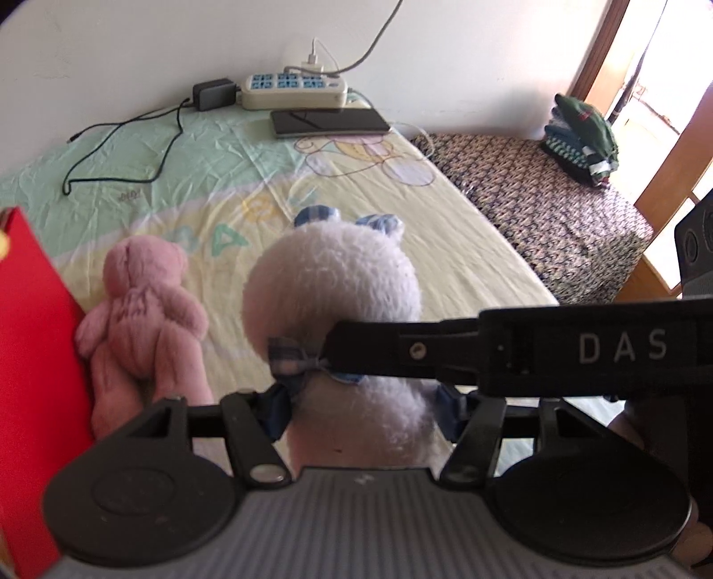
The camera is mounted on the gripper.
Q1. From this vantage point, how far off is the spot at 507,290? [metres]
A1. Close to 0.302 m.

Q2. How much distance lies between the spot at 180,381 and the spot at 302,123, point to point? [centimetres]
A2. I'd say 37.6 cm.

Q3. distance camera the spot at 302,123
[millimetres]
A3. 410 mm from the camera.

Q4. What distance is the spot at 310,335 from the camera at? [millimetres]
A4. Close to 111 mm.

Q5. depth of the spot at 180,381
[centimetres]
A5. Somewhere near 17.0 cm.

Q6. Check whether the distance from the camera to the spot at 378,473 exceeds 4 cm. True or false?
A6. true

